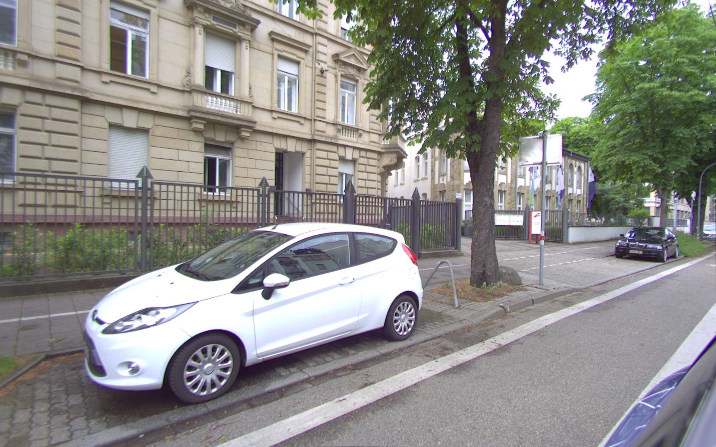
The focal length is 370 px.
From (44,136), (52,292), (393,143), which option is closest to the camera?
(52,292)

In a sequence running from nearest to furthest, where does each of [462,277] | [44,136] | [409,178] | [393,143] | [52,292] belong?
[52,292] < [462,277] < [44,136] < [393,143] < [409,178]

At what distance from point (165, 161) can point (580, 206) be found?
40.7m

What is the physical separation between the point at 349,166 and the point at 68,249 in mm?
12995

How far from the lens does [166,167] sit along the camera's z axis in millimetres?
12809

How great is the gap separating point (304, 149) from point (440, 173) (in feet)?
54.4

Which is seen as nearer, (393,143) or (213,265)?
(213,265)

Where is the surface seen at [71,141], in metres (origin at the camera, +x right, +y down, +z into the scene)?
(-8.35, -2.22, 10.96)

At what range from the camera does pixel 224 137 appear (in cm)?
1411

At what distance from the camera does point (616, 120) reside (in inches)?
805

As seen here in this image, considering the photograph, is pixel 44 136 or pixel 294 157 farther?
pixel 294 157

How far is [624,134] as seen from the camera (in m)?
20.2

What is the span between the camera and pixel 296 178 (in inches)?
680

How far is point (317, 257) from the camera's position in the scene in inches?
197

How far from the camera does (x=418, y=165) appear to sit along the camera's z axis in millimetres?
35932

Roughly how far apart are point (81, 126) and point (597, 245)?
2342 centimetres

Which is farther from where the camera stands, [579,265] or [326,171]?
[326,171]

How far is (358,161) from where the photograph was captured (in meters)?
18.4

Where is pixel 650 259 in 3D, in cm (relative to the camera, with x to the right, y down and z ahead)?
(1222, 161, 1523)

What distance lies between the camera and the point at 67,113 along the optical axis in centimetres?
1089

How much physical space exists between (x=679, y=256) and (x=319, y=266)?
19.4 metres

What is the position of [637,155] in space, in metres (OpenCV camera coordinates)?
(13.87, -3.01, 18.10)

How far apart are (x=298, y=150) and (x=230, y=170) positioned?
124 inches
